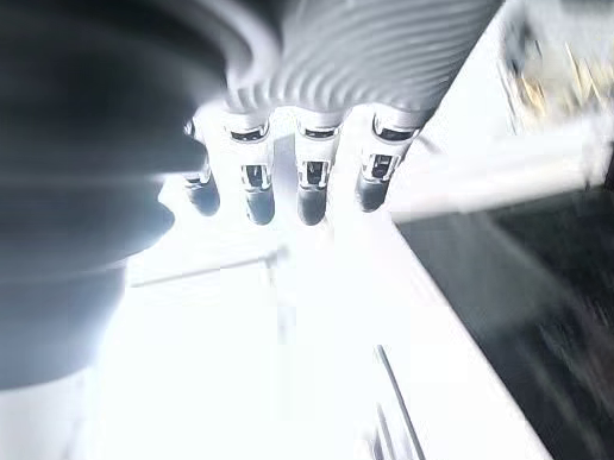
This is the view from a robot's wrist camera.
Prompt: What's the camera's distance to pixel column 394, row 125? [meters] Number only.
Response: 0.121

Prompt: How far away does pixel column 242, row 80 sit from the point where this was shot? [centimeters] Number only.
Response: 7.3

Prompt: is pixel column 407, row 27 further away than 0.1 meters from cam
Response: no

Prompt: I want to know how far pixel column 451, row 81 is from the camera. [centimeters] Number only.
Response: 8.7

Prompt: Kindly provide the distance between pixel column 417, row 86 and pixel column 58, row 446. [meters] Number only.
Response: 0.094

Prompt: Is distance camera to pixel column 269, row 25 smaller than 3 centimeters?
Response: no

